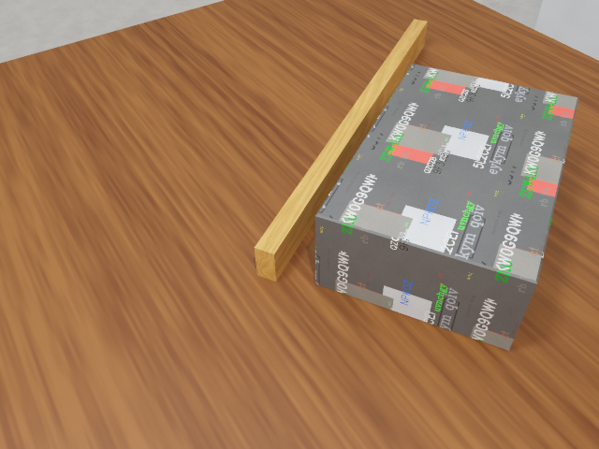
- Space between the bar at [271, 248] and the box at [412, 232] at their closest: 2 cm
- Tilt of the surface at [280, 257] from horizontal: 90 degrees
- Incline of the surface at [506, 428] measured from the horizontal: 0 degrees
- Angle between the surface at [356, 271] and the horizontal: 90 degrees
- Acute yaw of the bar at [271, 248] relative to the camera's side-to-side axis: 65 degrees
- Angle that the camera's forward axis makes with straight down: 45 degrees
